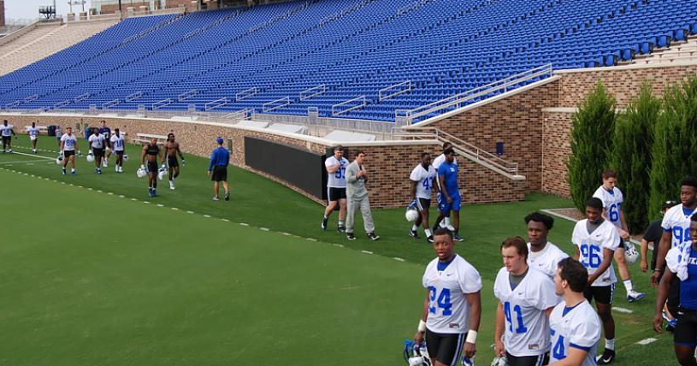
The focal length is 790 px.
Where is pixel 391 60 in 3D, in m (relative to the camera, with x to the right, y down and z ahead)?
(1.86, -5.29, 34.29)

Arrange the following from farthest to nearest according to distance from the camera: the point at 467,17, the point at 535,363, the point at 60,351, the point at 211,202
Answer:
the point at 467,17
the point at 211,202
the point at 60,351
the point at 535,363

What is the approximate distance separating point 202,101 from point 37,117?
13205 millimetres

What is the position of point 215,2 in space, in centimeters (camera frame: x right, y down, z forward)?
(-1034, -1409, 6320)

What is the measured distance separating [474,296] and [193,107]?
33.8 m

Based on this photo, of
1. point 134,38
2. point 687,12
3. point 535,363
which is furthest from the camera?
point 134,38

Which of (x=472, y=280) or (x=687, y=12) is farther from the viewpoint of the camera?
(x=687, y=12)

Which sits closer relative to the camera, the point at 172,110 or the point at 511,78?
the point at 511,78

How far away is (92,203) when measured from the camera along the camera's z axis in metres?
19.2

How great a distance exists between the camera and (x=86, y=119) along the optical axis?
4505 centimetres

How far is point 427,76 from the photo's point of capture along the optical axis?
28.9m

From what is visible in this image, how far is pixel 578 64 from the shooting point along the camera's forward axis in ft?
74.0

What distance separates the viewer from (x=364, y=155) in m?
19.0

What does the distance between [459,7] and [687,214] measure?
32121mm

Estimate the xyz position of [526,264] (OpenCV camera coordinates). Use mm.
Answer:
(1368, 628, 6004)

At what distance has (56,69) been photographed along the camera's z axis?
6061cm

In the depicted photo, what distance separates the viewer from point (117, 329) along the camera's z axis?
9.61 m

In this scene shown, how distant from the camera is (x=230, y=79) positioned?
42945mm

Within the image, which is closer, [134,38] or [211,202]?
[211,202]

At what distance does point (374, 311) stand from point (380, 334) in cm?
93

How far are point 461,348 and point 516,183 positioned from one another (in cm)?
1408

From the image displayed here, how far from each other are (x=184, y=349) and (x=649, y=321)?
558 centimetres

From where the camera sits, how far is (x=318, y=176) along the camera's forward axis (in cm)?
2009
